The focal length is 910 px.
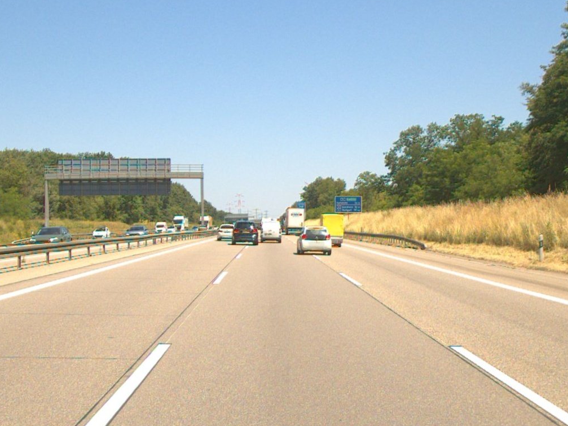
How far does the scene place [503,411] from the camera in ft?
24.2

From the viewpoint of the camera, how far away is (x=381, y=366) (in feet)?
31.9

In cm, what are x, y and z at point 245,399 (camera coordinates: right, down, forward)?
(-34, 154, 788)

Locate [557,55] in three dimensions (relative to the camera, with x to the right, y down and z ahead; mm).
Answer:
(18996, -10422, 63289)

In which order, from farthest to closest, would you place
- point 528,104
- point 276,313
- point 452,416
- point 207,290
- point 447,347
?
1. point 528,104
2. point 207,290
3. point 276,313
4. point 447,347
5. point 452,416

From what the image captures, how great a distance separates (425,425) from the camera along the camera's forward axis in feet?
22.6

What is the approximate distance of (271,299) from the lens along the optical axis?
18021 mm

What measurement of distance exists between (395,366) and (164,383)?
260 cm

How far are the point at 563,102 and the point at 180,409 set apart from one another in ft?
201

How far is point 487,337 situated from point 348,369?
142 inches

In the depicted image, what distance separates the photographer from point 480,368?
9766mm

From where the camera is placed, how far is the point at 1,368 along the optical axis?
9492 mm

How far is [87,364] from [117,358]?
0.47m

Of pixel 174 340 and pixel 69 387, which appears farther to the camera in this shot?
pixel 174 340

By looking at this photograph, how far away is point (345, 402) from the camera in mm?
7759

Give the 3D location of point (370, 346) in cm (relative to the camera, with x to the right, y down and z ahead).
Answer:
(108, 159, 1136)

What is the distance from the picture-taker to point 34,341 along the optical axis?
1148 cm

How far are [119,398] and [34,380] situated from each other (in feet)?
3.47

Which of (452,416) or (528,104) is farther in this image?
(528,104)

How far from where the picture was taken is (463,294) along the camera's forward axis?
1999cm

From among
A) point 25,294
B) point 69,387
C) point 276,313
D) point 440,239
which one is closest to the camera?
point 69,387

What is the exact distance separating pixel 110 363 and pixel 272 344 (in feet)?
7.62
